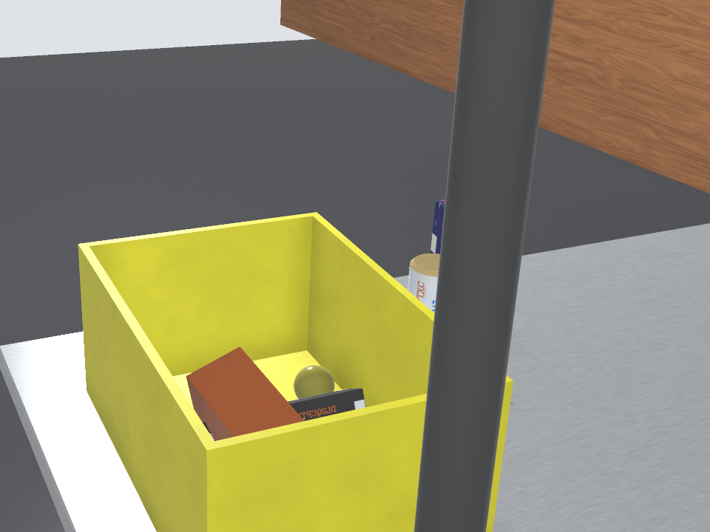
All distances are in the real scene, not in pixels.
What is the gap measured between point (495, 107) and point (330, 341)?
2.236ft

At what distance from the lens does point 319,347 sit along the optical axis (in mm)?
1192

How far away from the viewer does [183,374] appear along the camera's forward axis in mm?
1163

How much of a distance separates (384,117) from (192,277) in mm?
3697

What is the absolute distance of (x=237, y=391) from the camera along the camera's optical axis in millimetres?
894

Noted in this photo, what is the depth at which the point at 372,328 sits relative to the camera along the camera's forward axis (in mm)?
1063

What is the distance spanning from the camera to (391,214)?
3.699 metres

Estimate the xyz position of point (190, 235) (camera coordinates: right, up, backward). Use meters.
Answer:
(-0.169, 0.032, -1.098)

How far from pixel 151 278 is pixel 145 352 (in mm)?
237

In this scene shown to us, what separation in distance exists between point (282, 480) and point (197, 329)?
1.257 ft

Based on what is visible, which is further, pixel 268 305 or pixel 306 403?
pixel 268 305

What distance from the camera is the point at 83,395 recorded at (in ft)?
3.668

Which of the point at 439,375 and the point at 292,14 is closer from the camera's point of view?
the point at 439,375

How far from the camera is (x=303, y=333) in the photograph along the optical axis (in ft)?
3.982

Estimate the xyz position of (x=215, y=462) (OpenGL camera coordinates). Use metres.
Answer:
(-0.099, -0.140, -0.759)

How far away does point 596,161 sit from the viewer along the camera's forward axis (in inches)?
171.22

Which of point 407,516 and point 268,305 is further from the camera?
point 268,305

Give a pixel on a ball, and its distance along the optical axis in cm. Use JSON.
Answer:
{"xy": [313, 382], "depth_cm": 109.5}
